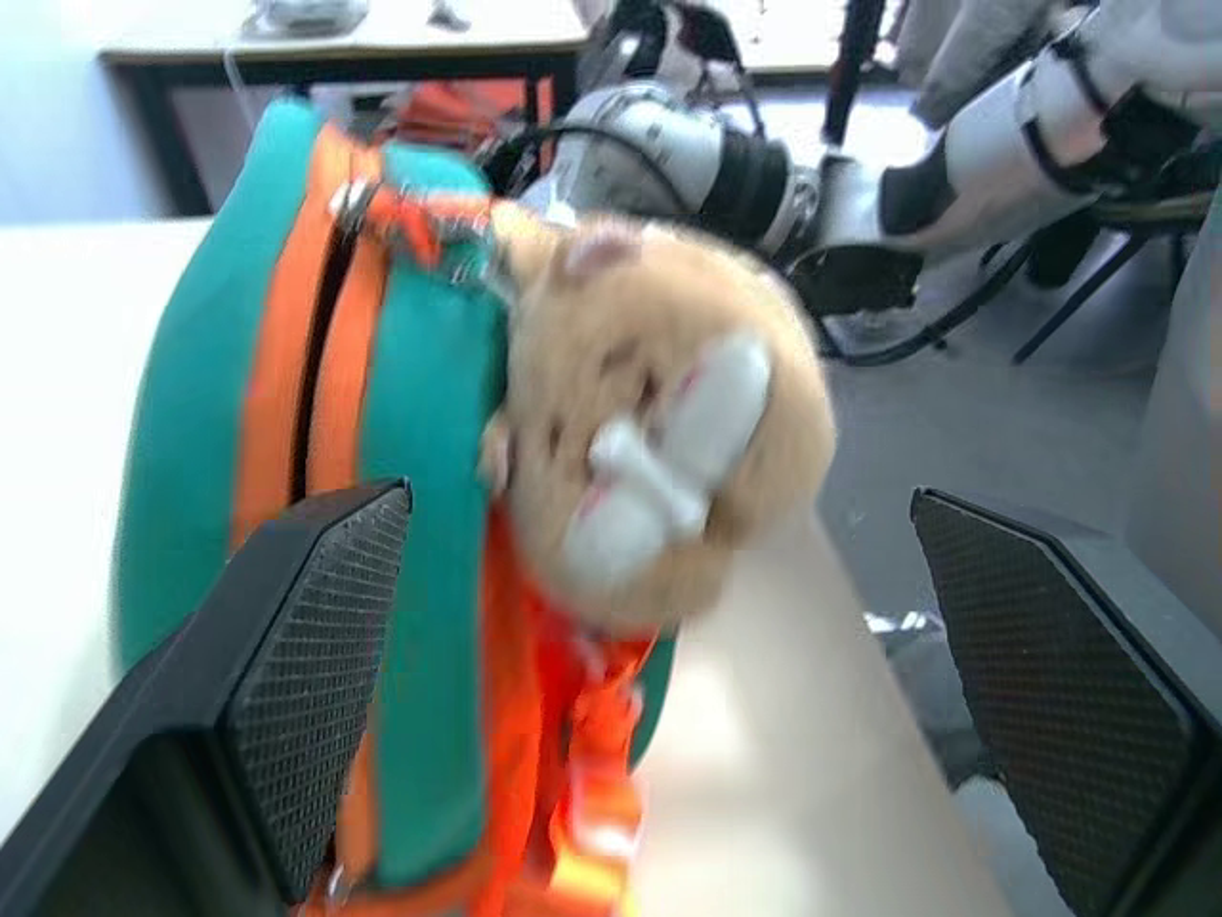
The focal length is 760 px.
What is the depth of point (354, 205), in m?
0.17
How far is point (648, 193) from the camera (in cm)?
35.7
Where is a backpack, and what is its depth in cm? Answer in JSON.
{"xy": [325, 358], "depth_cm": 15.3}
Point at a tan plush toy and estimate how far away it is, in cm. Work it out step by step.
Pixel: (659, 428)
Edge pixels: (649, 629), (668, 230)
Size in pixels = √((668 - 649)² + (629 - 230)²) = 399 px
True size ≈ 8.9 cm
Depth = focal length × true size / size in pixels = 760 × 8.9 / 399 = 17.0 cm
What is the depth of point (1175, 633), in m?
0.06
